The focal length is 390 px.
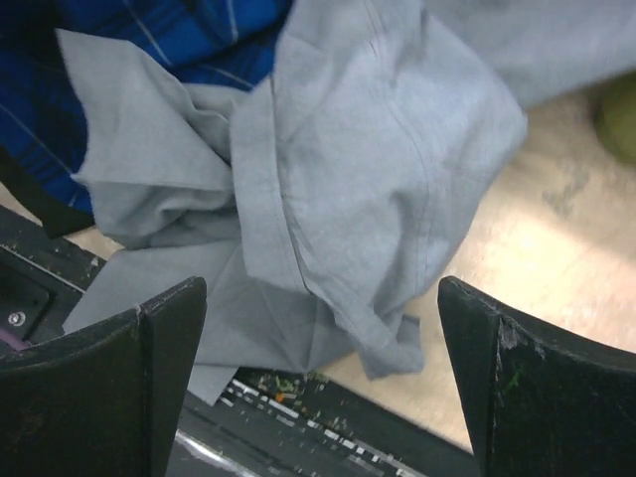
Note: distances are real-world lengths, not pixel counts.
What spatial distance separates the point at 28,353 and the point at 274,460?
0.295 meters

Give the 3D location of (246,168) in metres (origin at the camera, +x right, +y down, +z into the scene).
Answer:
(-0.055, -0.053, 0.274)

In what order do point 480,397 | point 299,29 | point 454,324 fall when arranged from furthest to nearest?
1. point 299,29
2. point 454,324
3. point 480,397

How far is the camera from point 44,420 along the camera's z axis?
6.4 centimetres

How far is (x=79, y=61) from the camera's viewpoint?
282 mm

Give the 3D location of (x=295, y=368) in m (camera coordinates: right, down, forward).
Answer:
(-0.026, 0.109, 0.341)

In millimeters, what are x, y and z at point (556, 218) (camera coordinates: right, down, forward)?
(225, -25, 377)

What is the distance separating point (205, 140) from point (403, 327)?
22.8cm

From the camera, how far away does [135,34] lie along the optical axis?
0.340 meters

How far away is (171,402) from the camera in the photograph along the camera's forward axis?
0.116 m

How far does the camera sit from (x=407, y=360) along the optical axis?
26.2cm

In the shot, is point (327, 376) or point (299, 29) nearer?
point (299, 29)

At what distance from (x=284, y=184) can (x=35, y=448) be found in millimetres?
215

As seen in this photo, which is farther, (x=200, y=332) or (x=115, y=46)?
(x=115, y=46)

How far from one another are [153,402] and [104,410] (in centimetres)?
2.3

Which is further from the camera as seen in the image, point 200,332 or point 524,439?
point 200,332

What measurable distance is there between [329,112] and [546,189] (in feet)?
0.807

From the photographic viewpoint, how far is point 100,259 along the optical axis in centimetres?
38.6

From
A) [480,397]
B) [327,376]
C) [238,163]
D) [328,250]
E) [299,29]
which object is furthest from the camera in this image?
[327,376]

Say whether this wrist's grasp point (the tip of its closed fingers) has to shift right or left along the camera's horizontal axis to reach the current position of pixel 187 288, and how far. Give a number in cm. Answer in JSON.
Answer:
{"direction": "left", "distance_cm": 4.5}

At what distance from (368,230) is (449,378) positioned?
0.179 m

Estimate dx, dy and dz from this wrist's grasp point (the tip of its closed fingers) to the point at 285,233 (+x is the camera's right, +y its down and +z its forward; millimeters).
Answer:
(-24, -23, 100)

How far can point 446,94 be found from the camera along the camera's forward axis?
0.930 feet

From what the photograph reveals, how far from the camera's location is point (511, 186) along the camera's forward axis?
1.270 ft

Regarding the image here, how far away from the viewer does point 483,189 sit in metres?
0.305

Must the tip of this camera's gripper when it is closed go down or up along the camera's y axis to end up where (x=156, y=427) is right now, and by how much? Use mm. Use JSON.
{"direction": "down", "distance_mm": 34}

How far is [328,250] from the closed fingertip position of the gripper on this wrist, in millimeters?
99
